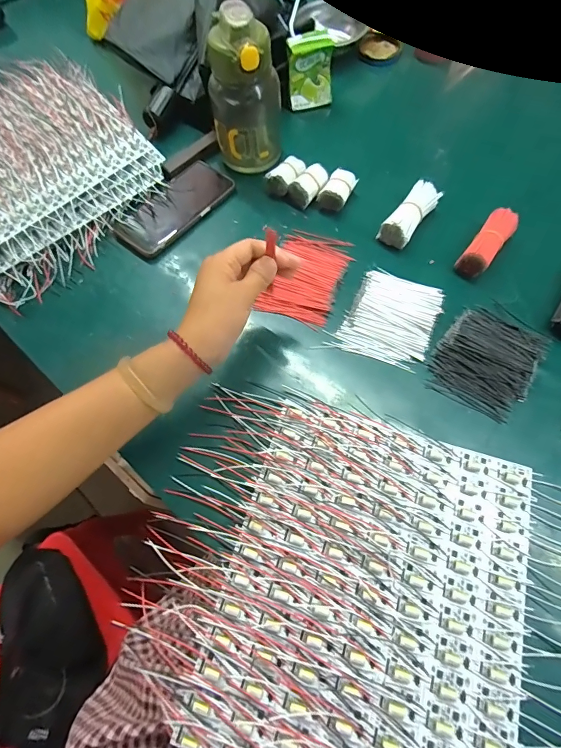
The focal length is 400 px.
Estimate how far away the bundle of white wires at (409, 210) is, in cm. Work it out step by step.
Edge pixels: (432, 183), (385, 245)
Physical span across the view ≈ 9.7 cm
Span in the image = √((432 - 385)² + (245 - 183)²) = 78 px
Depth = focal length · physical span / span in the image = 400 · 9.7 / 78 = 49.7 cm
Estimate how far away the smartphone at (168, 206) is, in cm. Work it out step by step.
Edge pixels: (130, 249), (221, 172)
Physical span across the view ≈ 16.0 cm
Span in the image = √((221 - 130)² + (249 - 172)²) = 119 px
Depth = focal length · physical span / span in the image = 400 · 16.0 / 119 = 53.8 cm
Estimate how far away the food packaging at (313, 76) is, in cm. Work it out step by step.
Edge pixels: (310, 32), (313, 109)
Physical span across the view ≈ 11.4 cm
Span in the image = √((313 - 310)² + (109 - 32)²) = 77 px
Depth = focal length · physical span / span in the image = 400 · 11.4 / 77 = 59.2 cm
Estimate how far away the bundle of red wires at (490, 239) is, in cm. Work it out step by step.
Edge pixels: (511, 210), (463, 277)
Physical span across the view ≈ 10.0 cm
Span in the image = √((511 - 463)² + (277 - 210)²) = 82 px
Depth = focal length · physical span / span in the image = 400 · 10.0 / 82 = 48.8 cm
